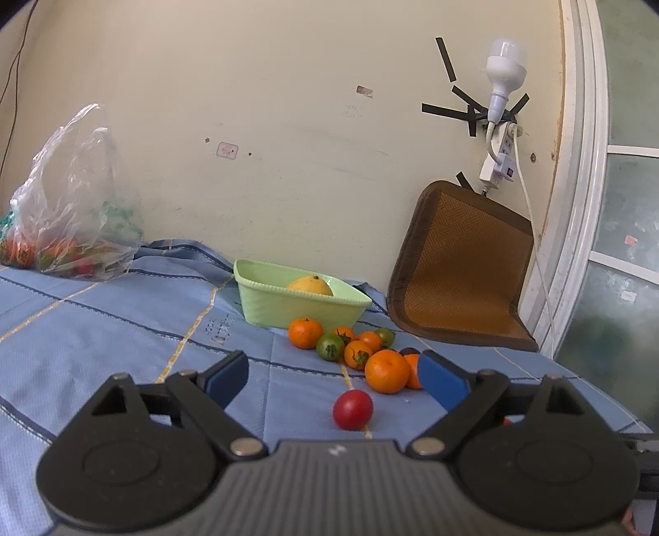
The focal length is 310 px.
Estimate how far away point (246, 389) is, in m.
0.22
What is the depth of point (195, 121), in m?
0.41
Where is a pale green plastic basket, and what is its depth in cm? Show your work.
Position in the image: (280, 307)
Edge pixels: (238, 290), (363, 311)
Size in the image = √((363 - 238)² + (311 - 290)²) = 127 px
Physical size ≈ 15.0 cm
Depth = focal length × physical size / size in the image = 310 × 15.0 / 127 = 36.6 cm
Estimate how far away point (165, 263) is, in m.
0.41
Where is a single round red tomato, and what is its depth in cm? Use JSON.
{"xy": [352, 410], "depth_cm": 20.1}
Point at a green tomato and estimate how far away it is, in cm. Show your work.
Position in the image: (330, 347)
Edge pixels: (317, 343), (342, 351)
Size in the image = √((342 - 317)² + (351 - 343)²) = 26 px
Physical size ≈ 2.7 cm
Depth = focal length × physical size / size in the image = 310 × 2.7 / 26 = 32.2 cm
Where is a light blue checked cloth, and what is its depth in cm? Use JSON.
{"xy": [103, 330], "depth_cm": 21.5}
